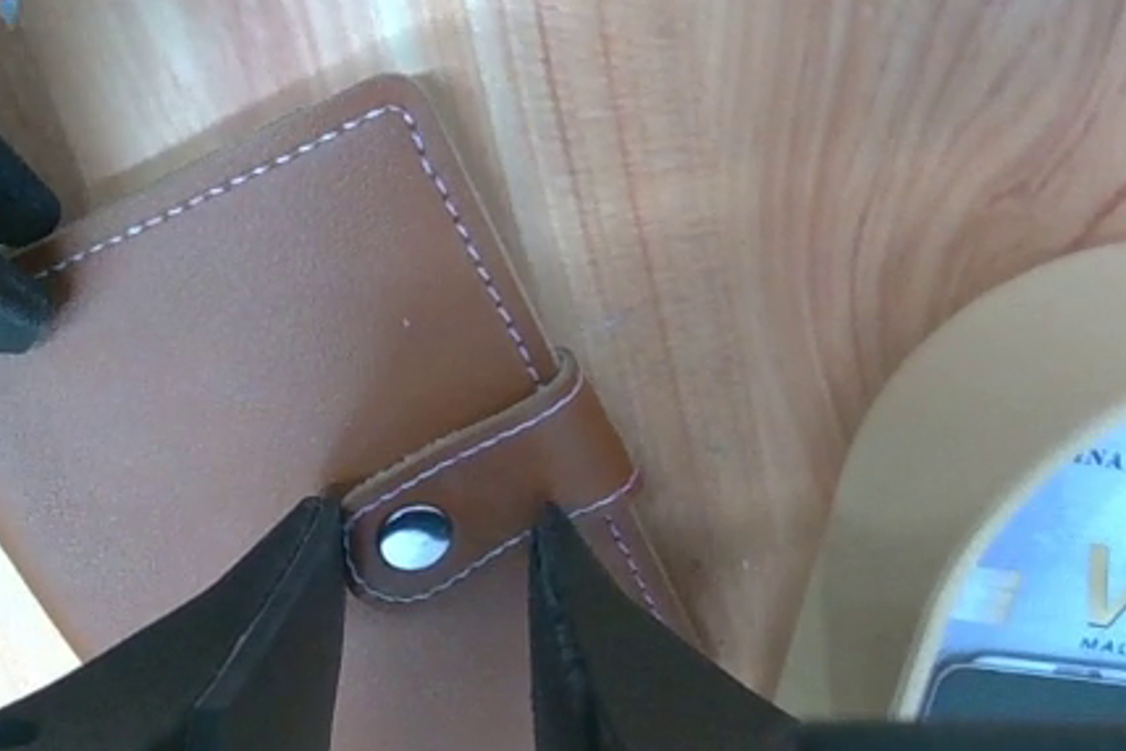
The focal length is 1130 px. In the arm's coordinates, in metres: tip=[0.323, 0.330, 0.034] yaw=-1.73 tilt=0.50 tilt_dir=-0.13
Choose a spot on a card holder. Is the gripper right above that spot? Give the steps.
Card holder: at (295, 353)
Spot straight below the gripper: (430, 522)
Offset right in the image ≈ -0.017 m
Offset up in the image ≈ 0.023 m
Image right, in the arm's axes = (cos(yaw), sin(yaw)) = (cos(-1.73), sin(-1.73)) = (-0.159, -0.987)
Image up, in the arm's axes = (-sin(yaw), cos(yaw)) = (0.987, -0.159)
Move = offset right × image right + offset up × image up = -0.017 × (-0.159, -0.987) + 0.023 × (0.987, -0.159) = (0.025, 0.013) m
Goal = tip + move = (0.323, 0.330) + (0.025, 0.013) = (0.348, 0.343) m
Distance to move = √(0.025² + 0.013²) = 0.028 m
Lined up (within 0.02 m)? 0.028 ≥ 0.02, so no
